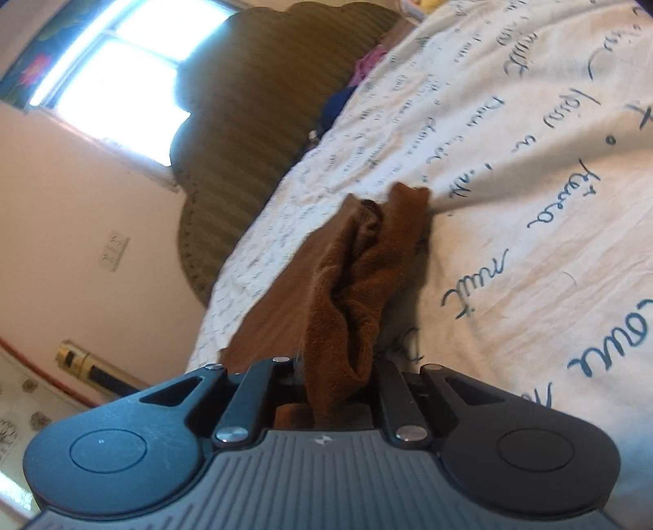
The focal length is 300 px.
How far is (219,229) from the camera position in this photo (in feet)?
4.00

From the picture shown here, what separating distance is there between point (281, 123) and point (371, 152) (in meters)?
1.08

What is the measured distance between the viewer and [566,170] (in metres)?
0.10

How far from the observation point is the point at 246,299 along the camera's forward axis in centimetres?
55.7

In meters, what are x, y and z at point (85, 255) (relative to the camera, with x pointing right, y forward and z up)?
(-1.067, 1.050, 0.087)

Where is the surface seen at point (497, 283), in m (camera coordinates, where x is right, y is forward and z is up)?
(0.075, 0.117, -0.004)

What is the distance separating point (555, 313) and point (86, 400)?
168.4 centimetres

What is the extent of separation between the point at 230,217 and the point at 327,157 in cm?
83.4

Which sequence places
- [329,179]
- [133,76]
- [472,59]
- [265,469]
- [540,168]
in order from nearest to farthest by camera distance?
[265,469] < [540,168] < [472,59] < [329,179] < [133,76]

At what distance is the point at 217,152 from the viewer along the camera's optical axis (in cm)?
118.8

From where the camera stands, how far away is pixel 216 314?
0.68 m

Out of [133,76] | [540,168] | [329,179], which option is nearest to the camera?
[540,168]

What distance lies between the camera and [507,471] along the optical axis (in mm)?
42

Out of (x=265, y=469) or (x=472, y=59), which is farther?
(x=472, y=59)

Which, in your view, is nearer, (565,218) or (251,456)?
(251,456)

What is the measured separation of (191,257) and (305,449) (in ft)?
4.15

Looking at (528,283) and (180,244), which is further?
(180,244)

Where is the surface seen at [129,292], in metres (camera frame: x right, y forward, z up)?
(-0.845, 1.128, -0.080)

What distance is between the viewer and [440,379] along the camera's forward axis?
0.256 feet

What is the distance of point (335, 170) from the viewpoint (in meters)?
0.46

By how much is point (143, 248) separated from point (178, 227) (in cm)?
18.9

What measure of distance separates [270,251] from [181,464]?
535 millimetres

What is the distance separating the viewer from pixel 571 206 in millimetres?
92
